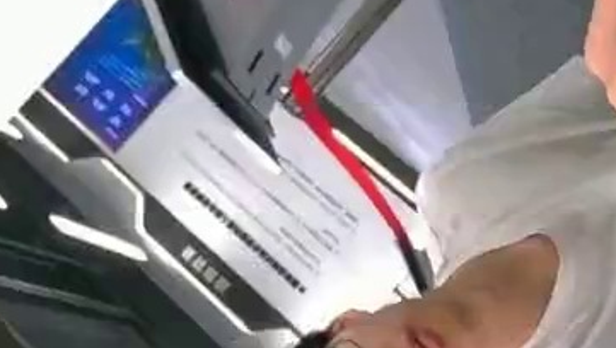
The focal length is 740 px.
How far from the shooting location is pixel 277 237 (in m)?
7.449

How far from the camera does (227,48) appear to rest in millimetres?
1418

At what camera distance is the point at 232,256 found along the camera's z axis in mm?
7387

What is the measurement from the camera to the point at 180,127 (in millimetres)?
7716

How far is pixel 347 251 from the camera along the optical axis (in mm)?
7375

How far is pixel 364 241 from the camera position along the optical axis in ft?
24.231

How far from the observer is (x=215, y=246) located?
7432 millimetres
